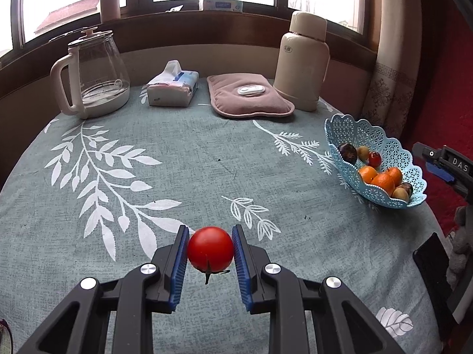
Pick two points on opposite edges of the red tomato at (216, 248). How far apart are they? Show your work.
True size ≈ 2.6 cm
Endpoints: (190, 263), (231, 240)
Size in pixels = √((231 - 190)² + (263 - 240)²) = 47 px
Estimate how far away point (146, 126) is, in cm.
33.7
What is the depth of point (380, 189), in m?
0.17
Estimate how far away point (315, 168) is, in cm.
27.7
